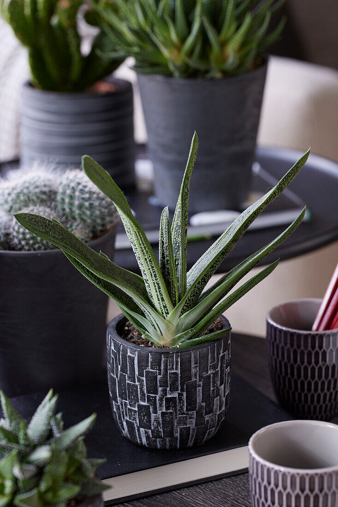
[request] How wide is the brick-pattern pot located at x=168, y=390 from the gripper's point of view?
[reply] Approximately 3.5 inches.
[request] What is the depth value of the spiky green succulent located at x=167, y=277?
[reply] Approximately 27.6 inches.
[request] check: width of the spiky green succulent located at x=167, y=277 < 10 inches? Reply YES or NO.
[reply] YES.
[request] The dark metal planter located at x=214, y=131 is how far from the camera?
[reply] Approximately 42.5 inches.
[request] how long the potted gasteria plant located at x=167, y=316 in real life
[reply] Approximately 8.8 inches.
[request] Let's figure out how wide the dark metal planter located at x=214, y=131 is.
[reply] Approximately 5.8 inches.
